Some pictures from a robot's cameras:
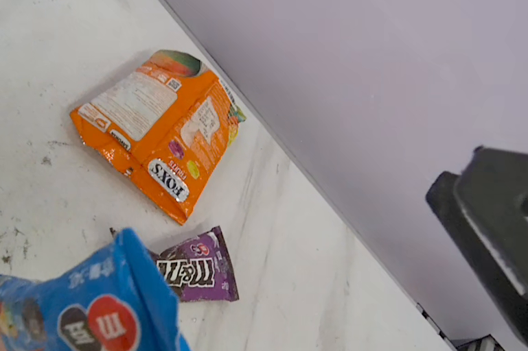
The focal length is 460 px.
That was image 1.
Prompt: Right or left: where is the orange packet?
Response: Left

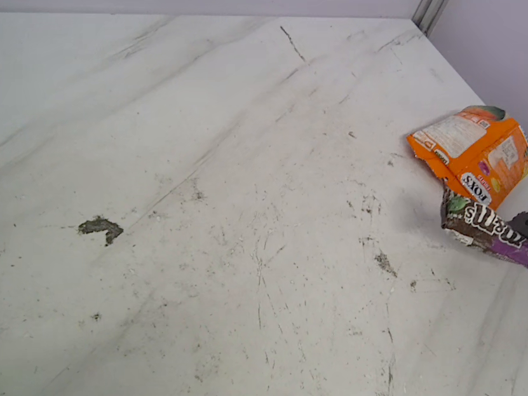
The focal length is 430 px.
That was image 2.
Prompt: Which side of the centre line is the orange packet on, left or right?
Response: Right

